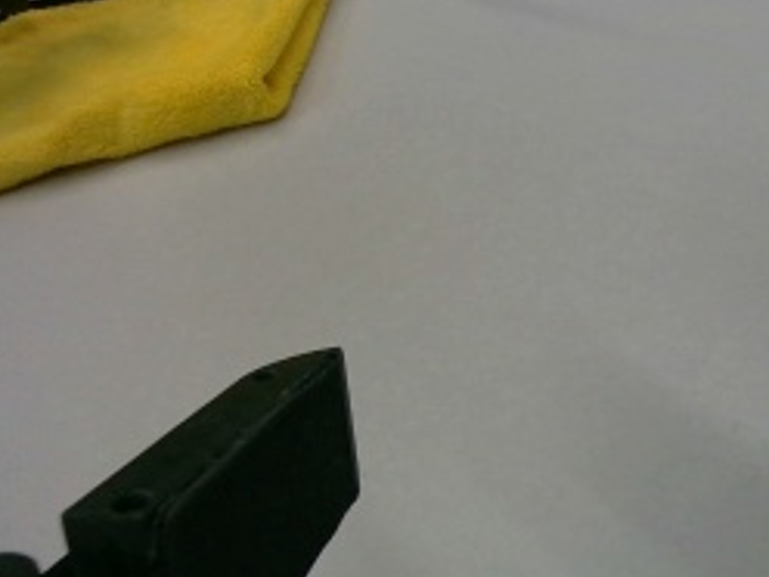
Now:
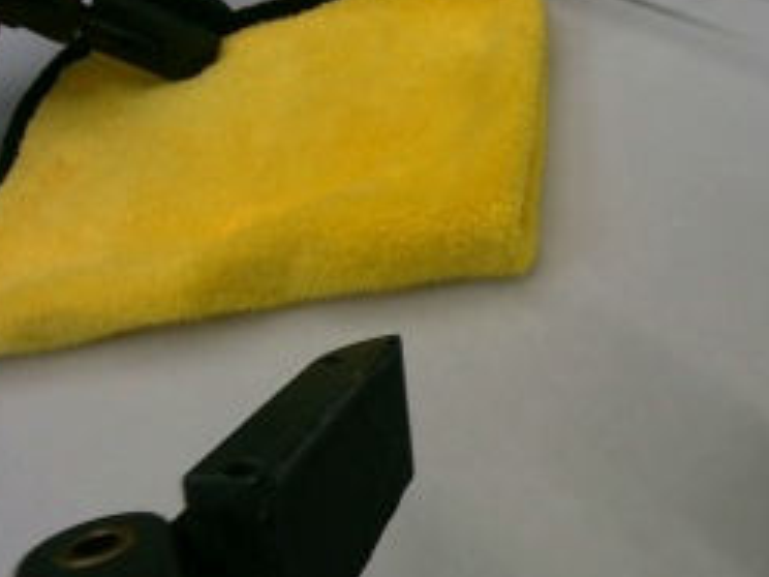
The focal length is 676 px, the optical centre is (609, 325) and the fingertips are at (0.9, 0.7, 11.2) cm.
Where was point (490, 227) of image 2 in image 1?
[242, 79]
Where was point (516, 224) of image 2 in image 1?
[262, 80]
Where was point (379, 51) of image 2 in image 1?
[206, 1]
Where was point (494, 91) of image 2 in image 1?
[267, 8]
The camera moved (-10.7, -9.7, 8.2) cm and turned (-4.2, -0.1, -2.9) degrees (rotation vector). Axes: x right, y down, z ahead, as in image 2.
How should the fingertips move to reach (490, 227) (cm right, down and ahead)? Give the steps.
Match in image 1: (242, 79)
Lens distortion: small
Corrected for the turn = (242, 79) rotated by (4.2, 0.1, 2.9) degrees = (247, 2)
Shift in x = 247 - 490 = -243 px
Pixels from centre = 247 - 609 = -362 px
Depth = (focal length * move right - pixels from centre * move ahead) / shift = (676 * (-10.7) - (-362) * 8.2) / (-243) = (-7233.2 - (-2968.4)) / (-243) = -4264.8 / (-243) = 17.6 cm
Right of the camera = (x - centre x) * depth / focal length = (490 - 609) * 17.6 / 676 = -3.1 cm
Down from the camera = (y - centre y) * depth / focal length = (227 - 325) * 17.6 / 676 = -2.6 cm
Offset = (right, down, depth) - fingertips = (-3.1, -2.6, 17.6) - (0.9, 0.7, 11.2) = (-4.0, -3.3, 6.4) cm
Between the fingers? no
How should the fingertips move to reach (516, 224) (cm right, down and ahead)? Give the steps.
Match in image 1: (262, 80)
Lens distortion: small
Corrected for the turn = (262, 80) rotated by (4.2, 0.1, 2.9) degrees = (267, 5)
Shift in x = 267 - 516 = -249 px
Pixels from centre = 267 - 609 = -342 px
Depth = (focal length * move right - pixels from centre * move ahead) / shift = (676 * (-10.7) - (-342) * 8.2) / (-249) = (-7233.2 - (-2804.4)) / (-249) = -4428.8 / (-249) = 17.8 cm
Right of the camera = (x - centre x) * depth / focal length = (516 - 609) * 17.8 / 676 = -2.4 cm
Down from the camera = (y - centre y) * depth / focal length = (224 - 325) * 17.8 / 676 = -2.7 cm
Offset = (right, down, depth) - fingertips = (-2.4, -2.7, 17.8) - (0.9, 0.7, 11.2) = (-3.3, -3.4, 6.6) cm
Between the fingers? no
